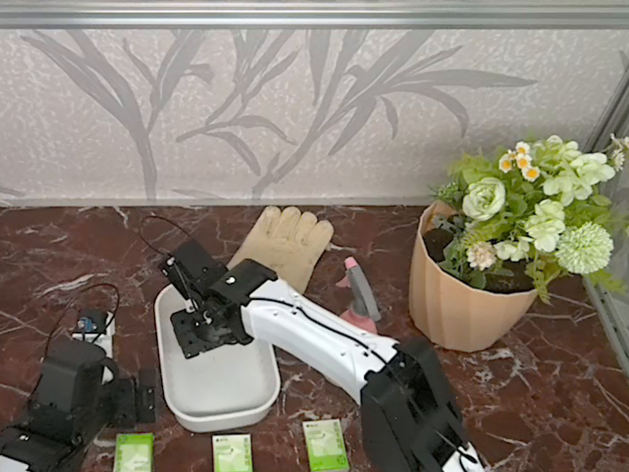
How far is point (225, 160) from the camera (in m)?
1.20
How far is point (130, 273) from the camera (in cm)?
112.6
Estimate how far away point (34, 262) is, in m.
1.15
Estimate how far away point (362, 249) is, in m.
1.16
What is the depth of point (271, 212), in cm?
120.9
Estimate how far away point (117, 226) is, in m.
1.20
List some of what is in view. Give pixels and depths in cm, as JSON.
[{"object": "artificial green white flowers", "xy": [485, 215], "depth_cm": 86.0}, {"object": "terracotta flower pot", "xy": [458, 314], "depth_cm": 91.3}]
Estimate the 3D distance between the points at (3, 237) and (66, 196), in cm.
14.7
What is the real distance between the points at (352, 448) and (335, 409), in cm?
6.4
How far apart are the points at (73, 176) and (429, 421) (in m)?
0.82
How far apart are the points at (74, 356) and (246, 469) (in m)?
0.33
